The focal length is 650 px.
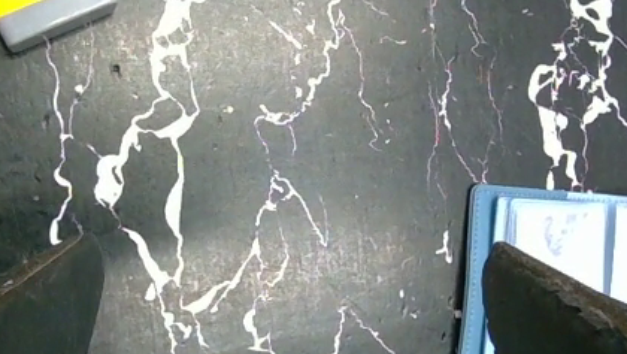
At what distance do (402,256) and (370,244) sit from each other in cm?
1.8

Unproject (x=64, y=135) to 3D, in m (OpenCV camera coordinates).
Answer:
(-0.098, -0.017, 0.252)

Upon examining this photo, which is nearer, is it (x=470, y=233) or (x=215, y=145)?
(x=215, y=145)

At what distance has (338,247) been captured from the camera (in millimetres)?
296

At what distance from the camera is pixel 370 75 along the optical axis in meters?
0.297

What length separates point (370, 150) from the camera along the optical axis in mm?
299

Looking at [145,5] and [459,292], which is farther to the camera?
[459,292]

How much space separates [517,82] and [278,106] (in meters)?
0.126

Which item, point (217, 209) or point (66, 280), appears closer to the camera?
point (66, 280)

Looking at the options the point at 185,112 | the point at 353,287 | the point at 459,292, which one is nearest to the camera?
the point at 185,112

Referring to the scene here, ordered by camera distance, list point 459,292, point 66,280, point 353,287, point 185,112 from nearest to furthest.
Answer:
1. point 66,280
2. point 185,112
3. point 353,287
4. point 459,292

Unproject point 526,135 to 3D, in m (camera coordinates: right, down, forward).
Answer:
(0.108, -0.021, 0.329)

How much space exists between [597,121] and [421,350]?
0.153m

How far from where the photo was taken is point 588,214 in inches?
13.00

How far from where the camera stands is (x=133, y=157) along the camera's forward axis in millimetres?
262

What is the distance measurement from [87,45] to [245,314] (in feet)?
0.427

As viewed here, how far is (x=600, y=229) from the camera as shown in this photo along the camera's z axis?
1.094 ft

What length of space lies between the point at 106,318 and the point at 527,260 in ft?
0.619

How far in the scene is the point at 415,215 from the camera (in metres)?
0.309

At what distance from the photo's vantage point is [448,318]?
319 mm

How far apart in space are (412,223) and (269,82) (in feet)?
0.314

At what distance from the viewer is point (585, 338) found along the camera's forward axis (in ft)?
0.317

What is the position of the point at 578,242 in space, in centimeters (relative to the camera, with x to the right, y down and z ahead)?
(13.4, 3.3, 32.8)
